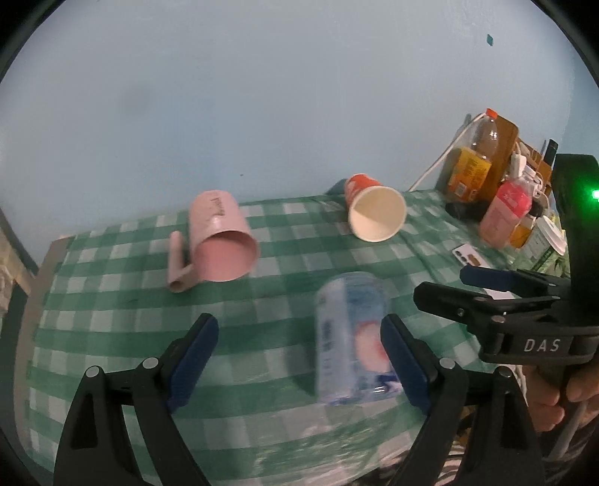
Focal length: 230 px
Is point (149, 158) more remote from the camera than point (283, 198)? No.
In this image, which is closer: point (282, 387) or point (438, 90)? point (282, 387)
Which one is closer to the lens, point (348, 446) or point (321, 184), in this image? point (348, 446)
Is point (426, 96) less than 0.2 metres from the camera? No.
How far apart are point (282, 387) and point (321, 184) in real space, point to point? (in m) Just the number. 0.334
